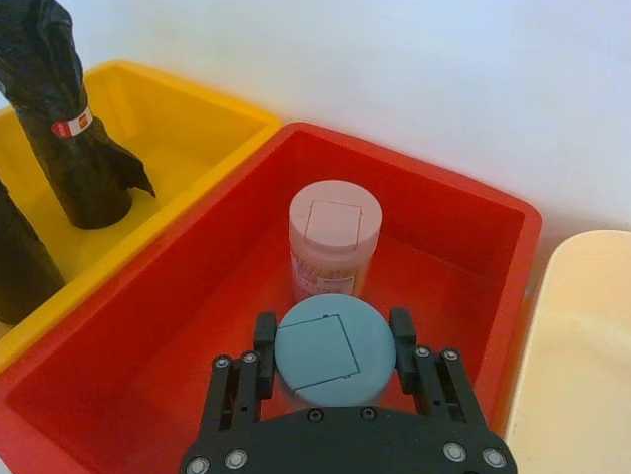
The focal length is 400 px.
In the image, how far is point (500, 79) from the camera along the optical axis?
0.709 ft

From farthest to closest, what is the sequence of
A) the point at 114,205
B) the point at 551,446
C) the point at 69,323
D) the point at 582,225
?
the point at 114,205
the point at 582,225
the point at 551,446
the point at 69,323

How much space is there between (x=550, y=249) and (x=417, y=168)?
0.347ft

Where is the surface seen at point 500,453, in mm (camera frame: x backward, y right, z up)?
(-97, 46, -54)

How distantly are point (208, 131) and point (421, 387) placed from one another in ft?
0.873

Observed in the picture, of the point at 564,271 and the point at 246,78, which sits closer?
the point at 564,271

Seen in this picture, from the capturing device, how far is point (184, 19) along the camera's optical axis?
302 millimetres

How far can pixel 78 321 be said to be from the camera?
6.92 inches

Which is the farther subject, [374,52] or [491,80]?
[374,52]

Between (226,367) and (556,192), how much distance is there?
218 mm

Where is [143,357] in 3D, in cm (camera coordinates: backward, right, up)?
(-22.4, -9.8, -6.9)

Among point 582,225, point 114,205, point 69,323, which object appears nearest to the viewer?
point 69,323

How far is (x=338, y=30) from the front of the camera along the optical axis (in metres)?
0.246

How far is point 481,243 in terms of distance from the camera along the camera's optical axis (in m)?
0.262

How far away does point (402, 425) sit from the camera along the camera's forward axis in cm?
10.5

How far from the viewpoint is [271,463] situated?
0.096 m

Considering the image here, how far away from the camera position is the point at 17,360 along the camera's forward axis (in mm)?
162

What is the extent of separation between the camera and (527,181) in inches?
9.59

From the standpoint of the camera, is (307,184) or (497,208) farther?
(307,184)

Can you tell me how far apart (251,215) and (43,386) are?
148 mm

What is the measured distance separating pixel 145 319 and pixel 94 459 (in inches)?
2.88

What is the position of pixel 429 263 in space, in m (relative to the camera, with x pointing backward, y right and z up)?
(-0.286, 0.083, -0.019)

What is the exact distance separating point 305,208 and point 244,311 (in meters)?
0.090
